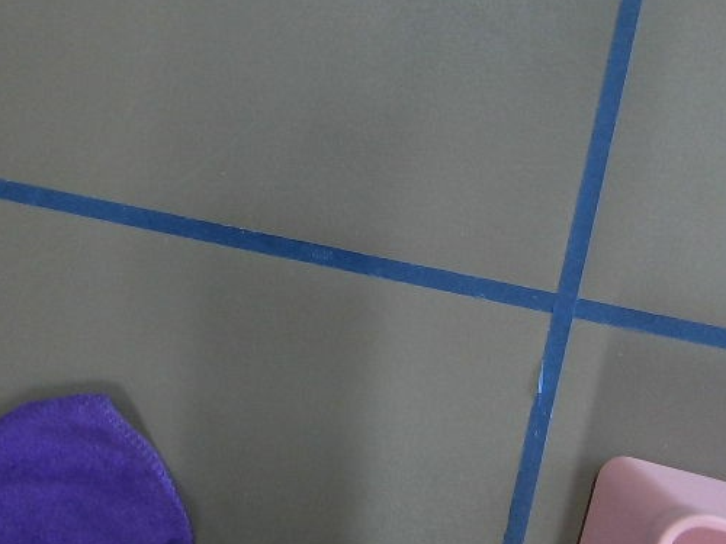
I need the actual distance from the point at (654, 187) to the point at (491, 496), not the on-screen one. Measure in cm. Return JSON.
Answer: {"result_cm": 16.9}
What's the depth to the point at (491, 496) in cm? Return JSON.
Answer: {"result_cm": 32.7}
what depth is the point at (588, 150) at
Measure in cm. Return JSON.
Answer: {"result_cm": 31.7}
